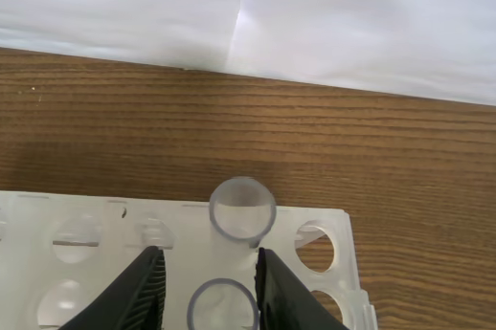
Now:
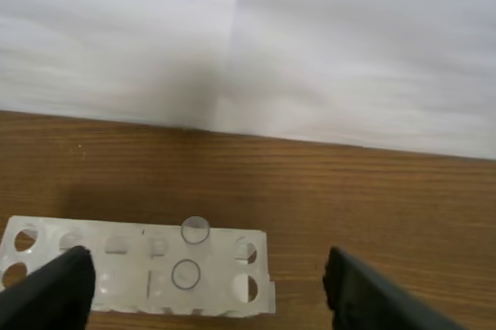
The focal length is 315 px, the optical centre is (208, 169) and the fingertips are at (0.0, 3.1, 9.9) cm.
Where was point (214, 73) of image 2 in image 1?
out of view
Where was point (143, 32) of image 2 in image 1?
out of view
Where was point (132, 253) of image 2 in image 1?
[106, 246]
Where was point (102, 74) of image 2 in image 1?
out of view
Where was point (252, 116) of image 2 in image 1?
[284, 48]
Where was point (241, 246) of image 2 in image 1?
[295, 237]
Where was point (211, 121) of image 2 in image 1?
[223, 58]
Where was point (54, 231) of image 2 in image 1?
out of view
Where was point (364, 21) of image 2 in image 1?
out of view
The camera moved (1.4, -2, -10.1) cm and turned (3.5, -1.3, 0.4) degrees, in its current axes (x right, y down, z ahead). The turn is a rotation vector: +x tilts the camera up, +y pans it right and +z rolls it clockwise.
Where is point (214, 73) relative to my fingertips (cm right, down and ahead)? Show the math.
Match in image 1: out of view, so can't triangulate
Estimated depth ≈ 29.1 cm
Right of the camera = (x - centre x) × depth / focal length = (214 - 208) × 29.1 / 315 = 0.6 cm
Down from the camera = (y - centre y) × depth / focal length = (73 - 169) × 29.1 / 315 = -8.9 cm
Offset = (right, down, depth) - fingertips = (0.6, -8.9, 29.1) - (0.0, 3.1, 9.9) = (0.6, -12.0, 19.2) cm
Between the fingers? no
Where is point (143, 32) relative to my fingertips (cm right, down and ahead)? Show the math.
Match in image 1: out of view, so can't triangulate
Estimated depth ≈ 25.7 cm
Right of the camera = (x - centre x) × depth / focal length = (143 - 208) × 25.7 / 315 = -5.3 cm
Down from the camera = (y - centre y) × depth / focal length = (32 - 169) × 25.7 / 315 = -11.2 cm
Offset = (right, down, depth) - fingertips = (-5.3, -11.2, 25.7) - (0.0, 3.1, 9.9) = (-5.3, -14.3, 15.8) cm
Between the fingers? no
